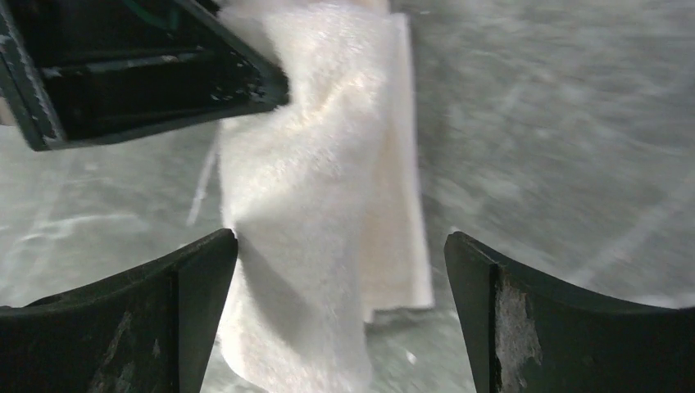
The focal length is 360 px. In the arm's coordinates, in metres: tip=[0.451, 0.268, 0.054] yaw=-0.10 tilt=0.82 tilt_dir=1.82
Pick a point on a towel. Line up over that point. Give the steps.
Towel: at (322, 210)
Going straight down, the gripper lands at: (340, 239)
Offset right in the image: about -0.005 m
Offset up in the image: about 0.014 m
Image right, in the arm's axes = (cos(yaw), sin(yaw)) = (cos(-0.10), sin(-0.10)) = (0.995, -0.100)
Image up, in the arm's axes = (-sin(yaw), cos(yaw)) = (0.100, 0.995)
Move = offset right * image right + offset up * image up = -0.005 * (0.995, -0.100) + 0.014 * (0.100, 0.995) = (-0.004, 0.014) m
New position = tip + move = (0.451, 0.268) + (-0.004, 0.014) = (0.447, 0.282) m
Distance to move = sqrt((-0.004)^2 + 0.014^2) = 0.015 m
Lined up to begin with (within 0.02 m)? 0.015 < 0.02, so yes
